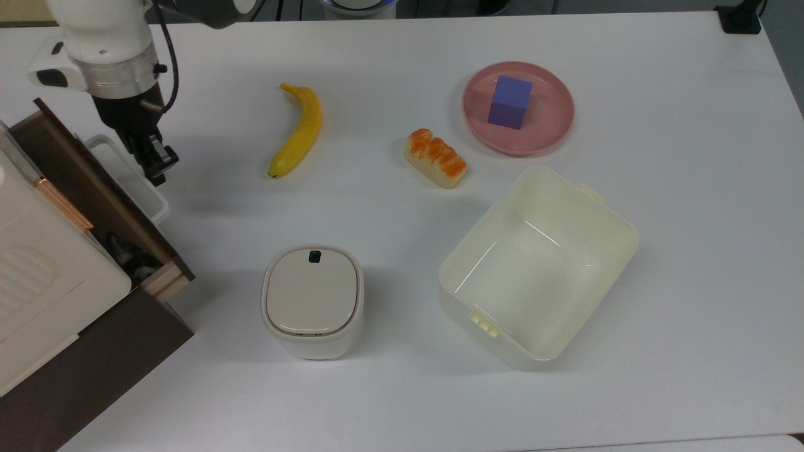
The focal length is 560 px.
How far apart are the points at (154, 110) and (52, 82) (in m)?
0.103
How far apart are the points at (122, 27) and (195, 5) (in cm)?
7.4
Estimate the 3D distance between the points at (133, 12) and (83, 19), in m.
0.047
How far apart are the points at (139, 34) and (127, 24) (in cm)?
2.2
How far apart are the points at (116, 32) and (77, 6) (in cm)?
4.2
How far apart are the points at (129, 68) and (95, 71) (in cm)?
3.2
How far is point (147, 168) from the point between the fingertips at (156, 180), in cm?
4.7
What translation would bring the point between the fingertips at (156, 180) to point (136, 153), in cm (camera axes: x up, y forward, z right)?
2.9, -6.9, 0.5
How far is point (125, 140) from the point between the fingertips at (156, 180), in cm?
8.3
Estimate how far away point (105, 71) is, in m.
0.581
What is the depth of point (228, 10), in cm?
58.7
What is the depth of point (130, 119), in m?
0.644
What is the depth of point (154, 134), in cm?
68.1
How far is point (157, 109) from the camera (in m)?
0.664
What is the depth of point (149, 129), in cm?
66.7
